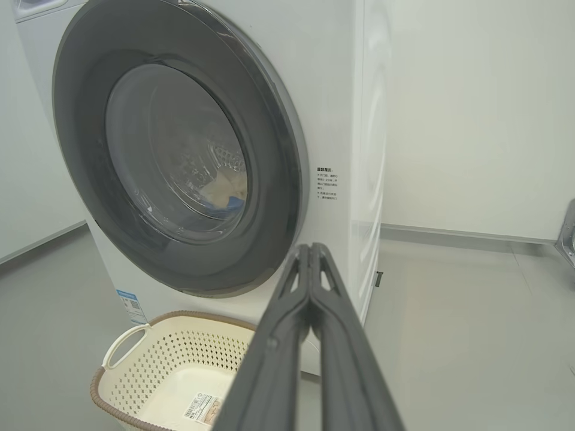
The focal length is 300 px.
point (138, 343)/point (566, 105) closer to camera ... point (138, 343)
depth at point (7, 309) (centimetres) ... 96.5
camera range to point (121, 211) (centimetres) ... 59.7
